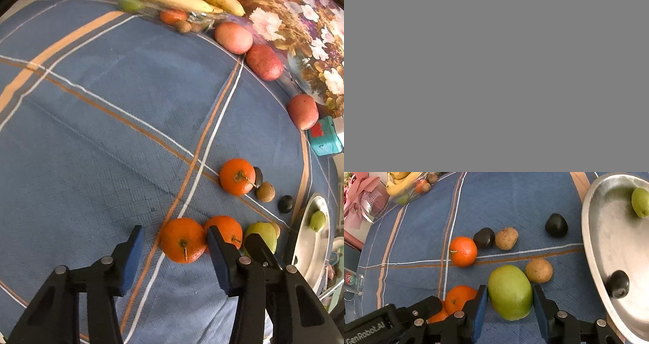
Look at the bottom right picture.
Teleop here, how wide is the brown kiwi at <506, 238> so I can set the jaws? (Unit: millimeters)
28
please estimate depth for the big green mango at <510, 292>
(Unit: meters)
0.105
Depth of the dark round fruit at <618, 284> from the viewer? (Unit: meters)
0.094
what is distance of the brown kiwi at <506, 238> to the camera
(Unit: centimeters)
14.4
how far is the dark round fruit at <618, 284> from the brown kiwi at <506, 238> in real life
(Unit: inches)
4.9
